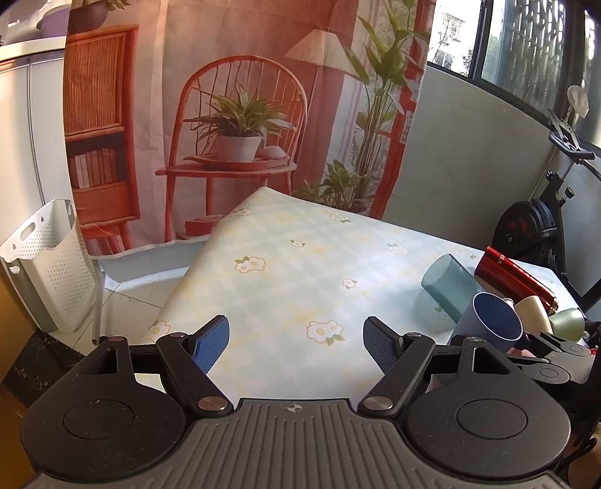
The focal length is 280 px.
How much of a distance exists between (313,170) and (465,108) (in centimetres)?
92.7

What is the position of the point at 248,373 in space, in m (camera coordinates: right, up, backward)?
(-0.046, -0.114, -0.252)

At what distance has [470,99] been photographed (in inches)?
41.77

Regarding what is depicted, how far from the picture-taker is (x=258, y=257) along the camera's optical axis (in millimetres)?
404

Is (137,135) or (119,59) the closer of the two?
(119,59)

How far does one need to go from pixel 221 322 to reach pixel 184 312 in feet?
0.641

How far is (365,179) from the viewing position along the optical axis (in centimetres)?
105.9

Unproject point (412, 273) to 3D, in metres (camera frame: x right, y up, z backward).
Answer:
(0.193, -0.030, -0.438)

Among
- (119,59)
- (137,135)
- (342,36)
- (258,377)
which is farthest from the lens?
(342,36)

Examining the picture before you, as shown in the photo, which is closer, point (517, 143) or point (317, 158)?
point (317, 158)

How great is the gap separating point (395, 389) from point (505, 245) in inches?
61.93

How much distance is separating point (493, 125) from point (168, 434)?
1.668 meters

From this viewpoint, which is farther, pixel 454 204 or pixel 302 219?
pixel 454 204

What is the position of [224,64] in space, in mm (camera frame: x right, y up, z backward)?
(-189, 504, -606)

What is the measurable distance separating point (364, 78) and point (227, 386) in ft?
3.144

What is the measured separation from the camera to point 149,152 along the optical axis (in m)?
0.659

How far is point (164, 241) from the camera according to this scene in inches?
33.43

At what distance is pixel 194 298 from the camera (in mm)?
318

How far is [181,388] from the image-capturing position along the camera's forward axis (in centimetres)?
6.5

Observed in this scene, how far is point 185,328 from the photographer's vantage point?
0.280 metres

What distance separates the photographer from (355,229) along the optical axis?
52.6 cm

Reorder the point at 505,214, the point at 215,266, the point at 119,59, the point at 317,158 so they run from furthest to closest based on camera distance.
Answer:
the point at 505,214 > the point at 317,158 > the point at 119,59 > the point at 215,266

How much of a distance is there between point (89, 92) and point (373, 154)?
0.975m
